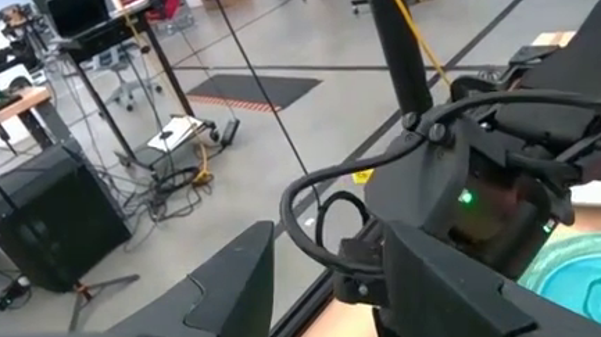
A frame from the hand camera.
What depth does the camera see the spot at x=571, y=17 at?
approx. 3.01m
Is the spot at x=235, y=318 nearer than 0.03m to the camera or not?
nope
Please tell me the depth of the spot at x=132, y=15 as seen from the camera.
approx. 2.67m
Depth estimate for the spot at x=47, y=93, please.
approx. 2.28m
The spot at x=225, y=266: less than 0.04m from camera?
nope
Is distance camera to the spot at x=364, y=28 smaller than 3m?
nope
